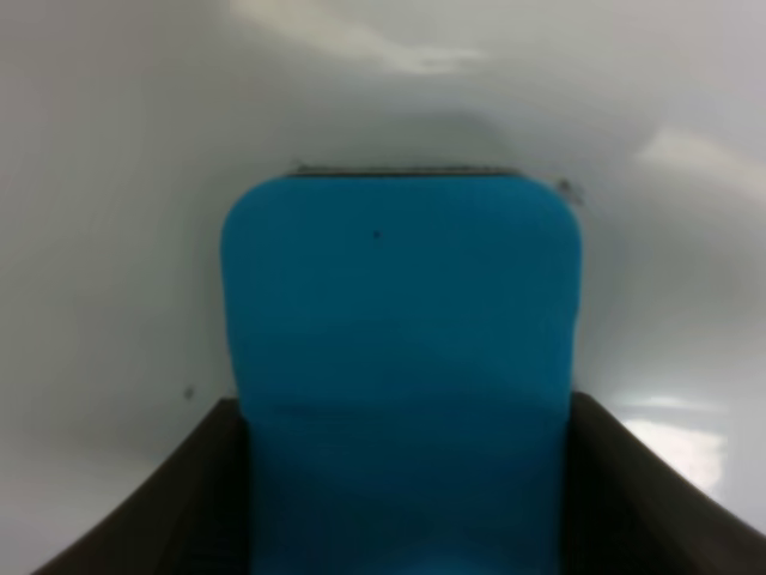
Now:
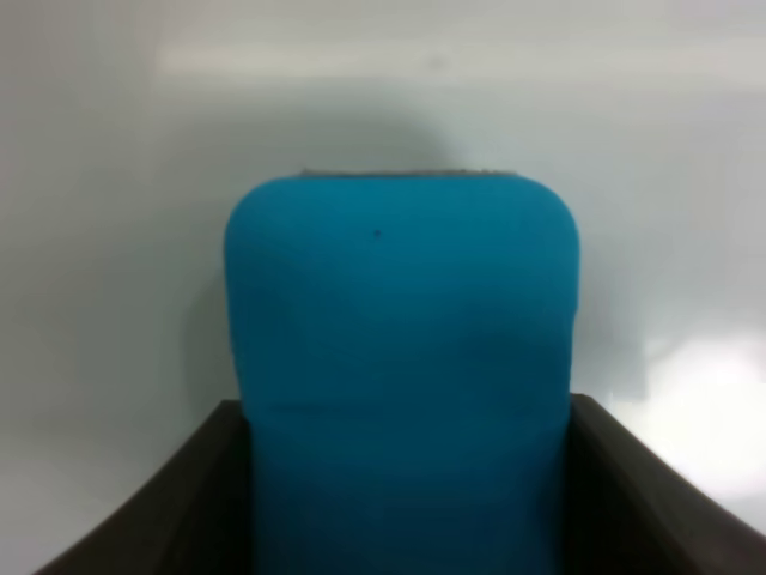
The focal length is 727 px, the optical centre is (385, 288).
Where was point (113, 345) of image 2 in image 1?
out of view
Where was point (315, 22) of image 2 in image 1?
out of view
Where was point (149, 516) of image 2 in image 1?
on the gripper
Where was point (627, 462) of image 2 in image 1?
on the gripper
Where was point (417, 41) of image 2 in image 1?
out of view
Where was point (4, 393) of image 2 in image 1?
out of view
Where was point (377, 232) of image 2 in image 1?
moved
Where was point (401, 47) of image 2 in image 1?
out of view
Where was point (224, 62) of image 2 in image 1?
out of view
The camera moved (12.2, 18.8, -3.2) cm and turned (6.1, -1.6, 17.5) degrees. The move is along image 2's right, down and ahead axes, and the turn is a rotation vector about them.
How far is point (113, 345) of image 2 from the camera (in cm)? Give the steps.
In image 1: out of view, so can't triangulate
Depth ≈ 15.3 cm
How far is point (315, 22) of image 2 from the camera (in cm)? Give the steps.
In image 1: out of view, so can't triangulate
Depth ≈ 14.4 cm
